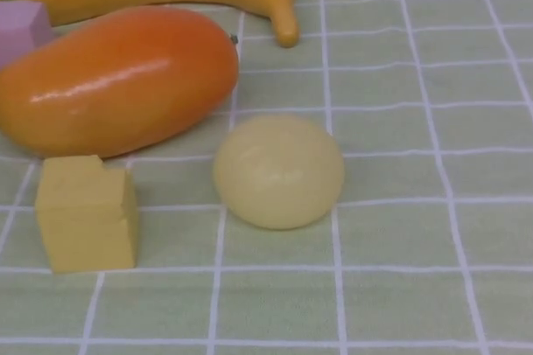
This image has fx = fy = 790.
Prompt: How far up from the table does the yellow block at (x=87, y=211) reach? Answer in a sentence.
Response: The yellow block at (x=87, y=211) stands 3.5 centimetres high.

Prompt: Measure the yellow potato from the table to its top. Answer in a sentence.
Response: The yellow potato stands 3.6 centimetres high.

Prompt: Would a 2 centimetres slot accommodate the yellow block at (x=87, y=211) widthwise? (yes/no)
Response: No

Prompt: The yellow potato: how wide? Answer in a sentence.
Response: Measured across, the yellow potato comes to 5.4 centimetres.

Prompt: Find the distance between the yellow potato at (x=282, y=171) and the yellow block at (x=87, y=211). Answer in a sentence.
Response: The yellow potato at (x=282, y=171) and the yellow block at (x=87, y=211) sit about 8.0 centimetres from each other.

